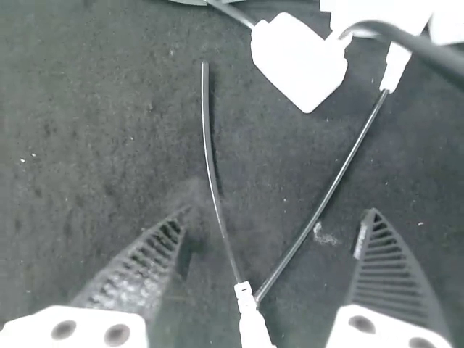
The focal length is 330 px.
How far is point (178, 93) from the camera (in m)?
0.203
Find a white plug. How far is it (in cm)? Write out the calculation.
Location: (307, 67)
Opposite edges: (264, 20), (336, 88)
Size in pixels = √((336 − 264)² + (88 − 20)²) = 99 px
Actual size ≈ 5.9 cm
Depth = focal length × actual size / size in pixels = 330 × 5.9 / 99 = 19.7 cm
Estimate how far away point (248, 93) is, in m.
0.195
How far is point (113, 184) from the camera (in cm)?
19.9
